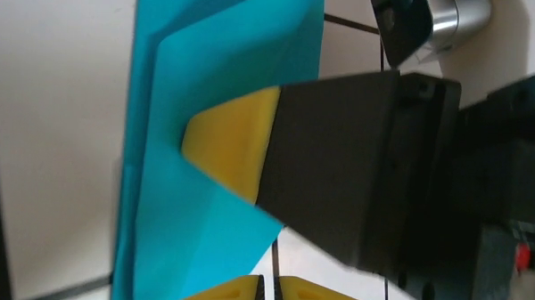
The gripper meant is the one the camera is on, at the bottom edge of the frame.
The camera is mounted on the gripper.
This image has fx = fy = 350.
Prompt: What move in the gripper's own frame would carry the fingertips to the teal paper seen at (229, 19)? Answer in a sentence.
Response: 0.6 inches to the left, 2.4 inches up and 2.8 inches forward to get there.

